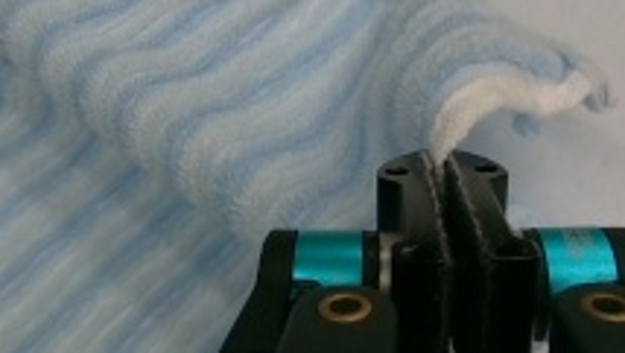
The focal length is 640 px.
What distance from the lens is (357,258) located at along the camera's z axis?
83 millimetres

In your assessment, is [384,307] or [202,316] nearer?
[384,307]

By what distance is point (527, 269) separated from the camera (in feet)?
0.24

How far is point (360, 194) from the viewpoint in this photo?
0.15 m

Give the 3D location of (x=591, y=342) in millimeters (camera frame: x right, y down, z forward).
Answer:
(28, 17, 62)

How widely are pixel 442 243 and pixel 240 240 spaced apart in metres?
0.09

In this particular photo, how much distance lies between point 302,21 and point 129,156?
0.06 meters

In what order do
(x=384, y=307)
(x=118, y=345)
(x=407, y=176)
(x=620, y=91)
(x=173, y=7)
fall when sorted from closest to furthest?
1. (x=384, y=307)
2. (x=407, y=176)
3. (x=118, y=345)
4. (x=620, y=91)
5. (x=173, y=7)

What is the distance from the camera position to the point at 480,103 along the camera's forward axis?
0.14 meters

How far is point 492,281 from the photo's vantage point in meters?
0.07

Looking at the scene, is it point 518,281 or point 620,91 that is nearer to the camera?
point 518,281

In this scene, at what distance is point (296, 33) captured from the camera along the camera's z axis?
19.0 cm

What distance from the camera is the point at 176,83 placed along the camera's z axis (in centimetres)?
18.3

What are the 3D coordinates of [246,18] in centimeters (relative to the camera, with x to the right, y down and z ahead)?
(-1.9, -4.8, 19.6)

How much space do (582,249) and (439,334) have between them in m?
0.02

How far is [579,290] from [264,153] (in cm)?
10.5

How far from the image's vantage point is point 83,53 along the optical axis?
0.19m

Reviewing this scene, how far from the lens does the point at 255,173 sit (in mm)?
161

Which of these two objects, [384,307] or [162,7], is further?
[162,7]

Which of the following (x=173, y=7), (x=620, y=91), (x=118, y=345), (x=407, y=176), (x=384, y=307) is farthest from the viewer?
(x=173, y=7)

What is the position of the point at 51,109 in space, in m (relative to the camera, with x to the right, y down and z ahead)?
(-0.078, -0.020, 0.200)

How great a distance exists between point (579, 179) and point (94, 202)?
130 millimetres
